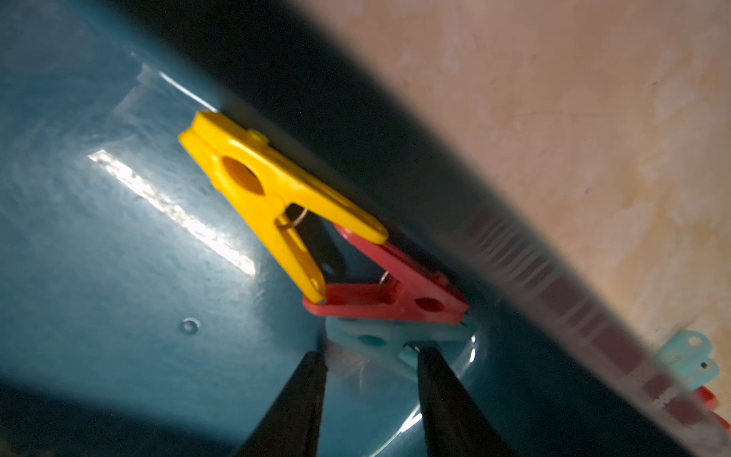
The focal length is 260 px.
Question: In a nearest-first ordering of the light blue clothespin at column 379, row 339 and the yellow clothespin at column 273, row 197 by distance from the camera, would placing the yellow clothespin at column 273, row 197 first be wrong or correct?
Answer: Correct

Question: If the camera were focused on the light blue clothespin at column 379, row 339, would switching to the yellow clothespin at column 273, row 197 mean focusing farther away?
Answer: No

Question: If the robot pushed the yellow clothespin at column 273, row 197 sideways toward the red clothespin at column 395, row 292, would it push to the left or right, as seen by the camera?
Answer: Right

